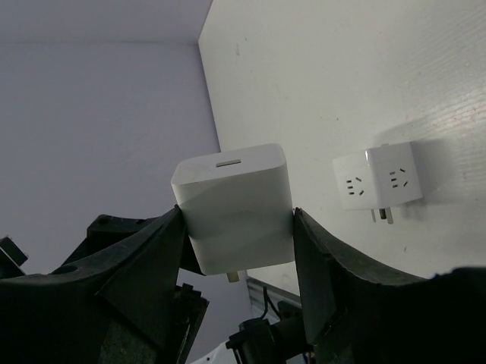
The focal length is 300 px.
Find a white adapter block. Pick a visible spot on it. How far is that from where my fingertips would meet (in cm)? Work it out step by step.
Where the fingertips would meet: pixel (238, 217), depth ≈ 14.9 cm
White adapter block: pixel (233, 197), depth ≈ 13.5 cm
Forward = object depth - fingertip depth = 13.5 - 14.9 = -1.4 cm
Right of the fingertips ≈ -0.2 cm
Down from the fingertips ≈ -1.1 cm
Total distance = √(forward² + right² + down²) = √((-1.4)² + (-0.2)² + (-1.1)²) = 1.8 cm
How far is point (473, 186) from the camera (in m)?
0.25
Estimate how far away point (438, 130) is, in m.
0.27
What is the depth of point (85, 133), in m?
0.75
